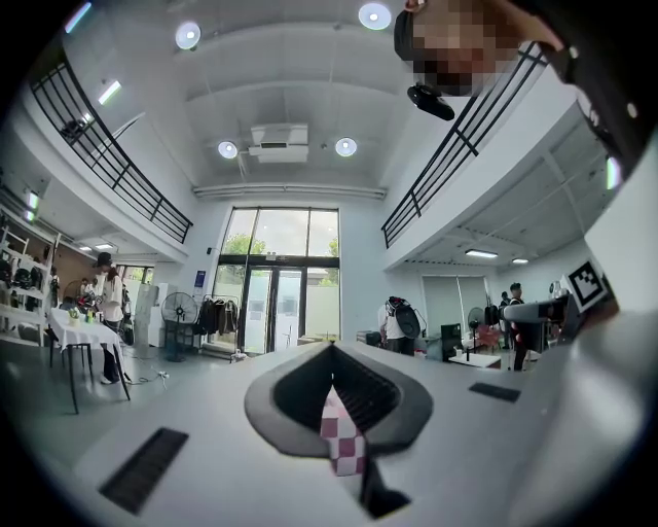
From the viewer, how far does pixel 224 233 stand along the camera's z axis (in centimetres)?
416.0

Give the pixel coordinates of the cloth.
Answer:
[342, 441]

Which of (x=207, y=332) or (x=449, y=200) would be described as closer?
(x=449, y=200)

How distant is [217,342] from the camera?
3395mm

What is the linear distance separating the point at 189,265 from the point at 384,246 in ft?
18.54

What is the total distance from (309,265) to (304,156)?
3.00m

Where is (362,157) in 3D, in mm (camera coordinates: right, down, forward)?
(991, -3308, 4215)

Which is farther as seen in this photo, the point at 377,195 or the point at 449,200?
the point at 377,195

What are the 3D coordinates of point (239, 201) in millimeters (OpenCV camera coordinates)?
(-2932, -2023, 4346)

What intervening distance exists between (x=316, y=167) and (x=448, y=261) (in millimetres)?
5197

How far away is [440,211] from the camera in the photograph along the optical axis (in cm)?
205.5

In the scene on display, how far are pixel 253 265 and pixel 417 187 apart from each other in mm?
4480

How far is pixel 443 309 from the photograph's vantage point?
13.061 feet

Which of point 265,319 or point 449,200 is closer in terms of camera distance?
point 449,200

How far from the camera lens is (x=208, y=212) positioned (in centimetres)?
412.8

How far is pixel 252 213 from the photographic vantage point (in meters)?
4.61

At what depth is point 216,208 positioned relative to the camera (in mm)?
4217

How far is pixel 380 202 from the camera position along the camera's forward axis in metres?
4.83
